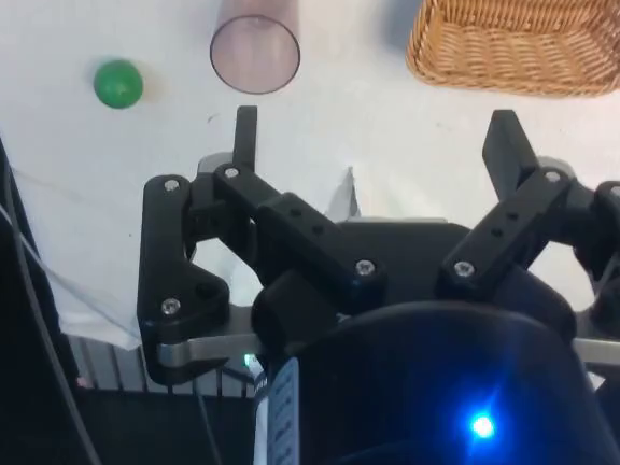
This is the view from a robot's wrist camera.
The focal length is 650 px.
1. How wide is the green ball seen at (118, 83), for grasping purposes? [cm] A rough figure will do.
4 cm
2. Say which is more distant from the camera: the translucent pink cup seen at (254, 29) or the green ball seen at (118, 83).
The green ball
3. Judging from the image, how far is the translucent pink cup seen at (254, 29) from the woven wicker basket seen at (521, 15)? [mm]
236 mm
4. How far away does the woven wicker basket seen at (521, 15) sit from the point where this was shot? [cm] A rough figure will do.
55 cm
